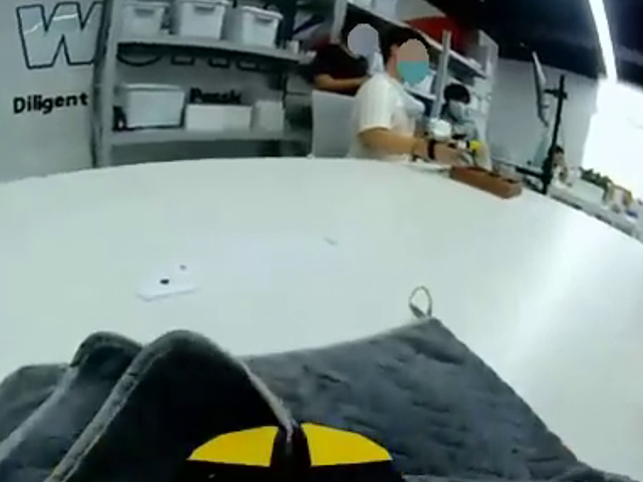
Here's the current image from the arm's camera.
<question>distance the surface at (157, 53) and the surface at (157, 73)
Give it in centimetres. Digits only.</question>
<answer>15.3</answer>
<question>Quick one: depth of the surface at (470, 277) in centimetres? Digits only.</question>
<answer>45.7</answer>
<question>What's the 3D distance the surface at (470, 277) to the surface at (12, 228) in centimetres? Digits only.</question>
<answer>65.3</answer>
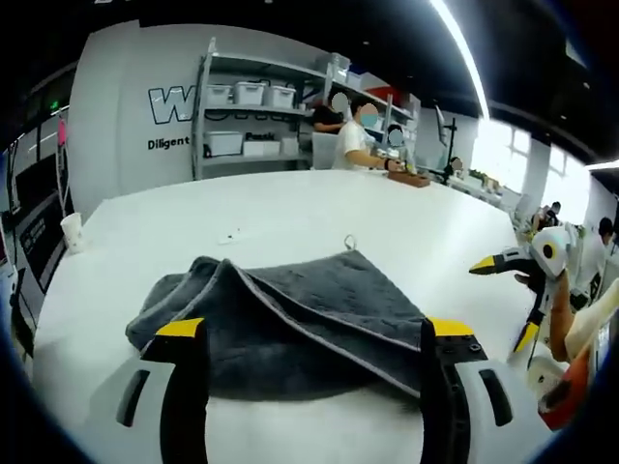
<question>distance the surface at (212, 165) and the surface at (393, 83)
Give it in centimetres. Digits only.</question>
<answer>428.6</answer>
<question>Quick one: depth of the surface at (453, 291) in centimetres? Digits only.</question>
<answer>30.5</answer>
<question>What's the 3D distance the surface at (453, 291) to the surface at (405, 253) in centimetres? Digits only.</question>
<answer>14.0</answer>
